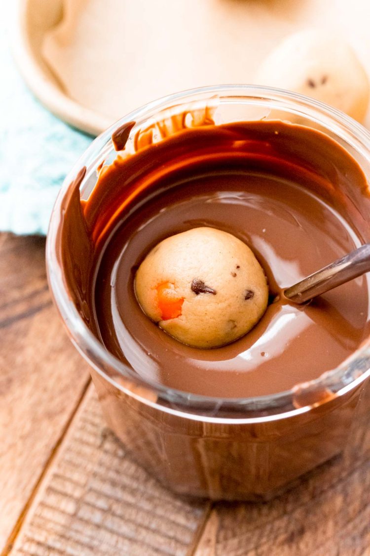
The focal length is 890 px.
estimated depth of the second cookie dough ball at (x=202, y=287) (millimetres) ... 212
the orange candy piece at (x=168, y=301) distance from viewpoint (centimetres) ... 21.4
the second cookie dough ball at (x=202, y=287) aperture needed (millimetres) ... 32
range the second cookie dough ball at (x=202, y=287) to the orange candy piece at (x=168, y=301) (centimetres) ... 0.9
